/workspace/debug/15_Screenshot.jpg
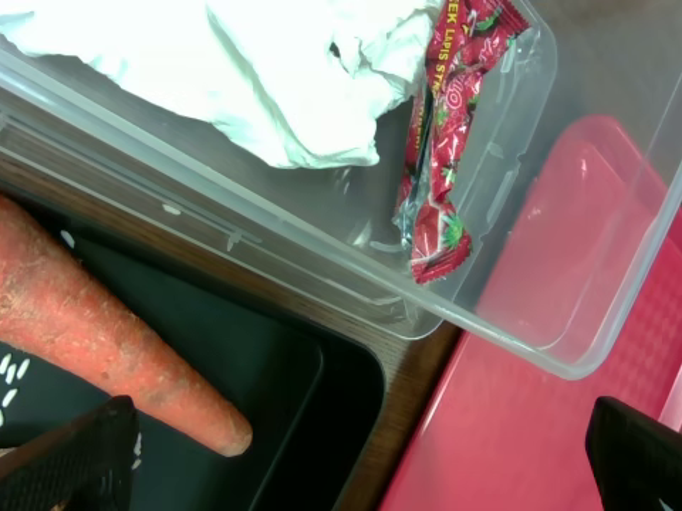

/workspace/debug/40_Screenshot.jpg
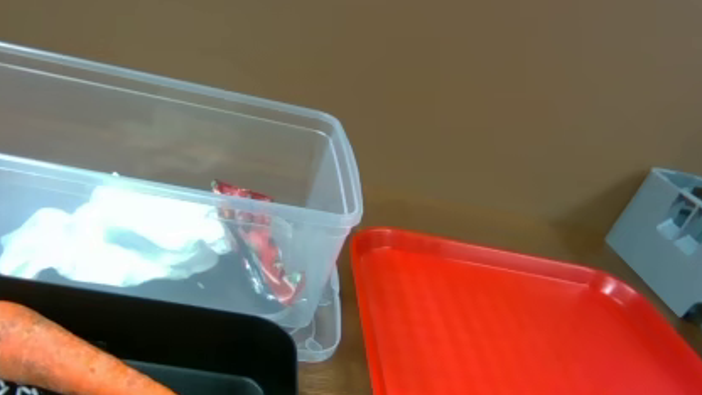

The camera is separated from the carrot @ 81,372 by 26.1 cm.
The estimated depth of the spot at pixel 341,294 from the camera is 42.5 cm.
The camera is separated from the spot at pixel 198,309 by 30.6 cm.
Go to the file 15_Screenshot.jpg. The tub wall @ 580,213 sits 29.8 cm from the camera.
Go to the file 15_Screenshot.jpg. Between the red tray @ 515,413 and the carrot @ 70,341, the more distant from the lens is the red tray.
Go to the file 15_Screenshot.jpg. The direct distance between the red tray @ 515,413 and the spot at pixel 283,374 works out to 17.1 cm.
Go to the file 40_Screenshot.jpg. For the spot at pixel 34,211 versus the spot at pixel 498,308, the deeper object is the spot at pixel 498,308.
